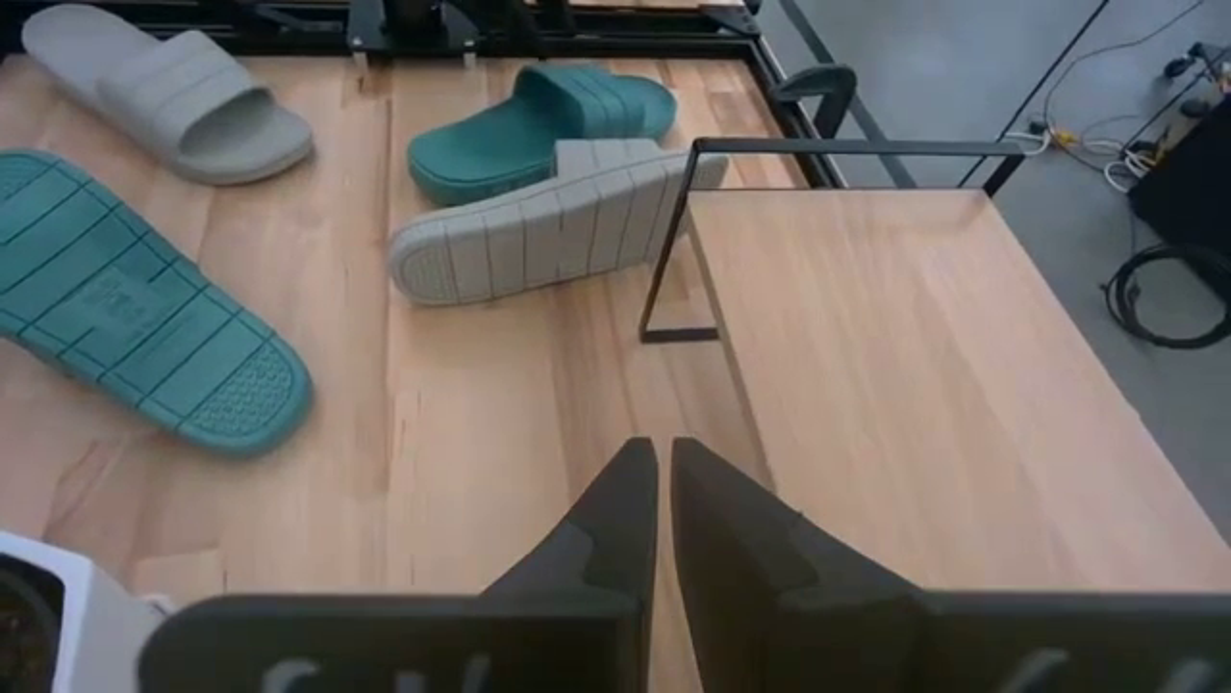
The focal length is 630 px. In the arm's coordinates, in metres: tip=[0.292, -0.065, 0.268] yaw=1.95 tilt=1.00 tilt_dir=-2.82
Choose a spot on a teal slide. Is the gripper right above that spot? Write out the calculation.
Teal slide: at (112, 308)
Going straight down, the gripper lands: below the picture
Error right in the picture ≈ -0.293 m
Error up in the picture ≈ 0.189 m
Picture right, in the arm's axes = (cos(yaw), sin(yaw)) = (cos(1.95), sin(1.95)) = (-0.370, 0.929)
Picture up, in the arm's axes = (-sin(yaw), cos(yaw)) = (-0.929, -0.370)
Move = error right * picture right + error up * picture up = -0.293 * (-0.370, 0.929) + 0.189 * (-0.929, -0.370) = (-0.067, -0.342) m
Goal = tip + move = (0.292, -0.065) + (-0.067, -0.342) = (0.225, -0.407) m
Length of the move = sqrt((-0.067)^2 + (-0.342)^2) = 0.349 m
Lined up (within 0.02 m)? 0.349 >= 0.02, so no
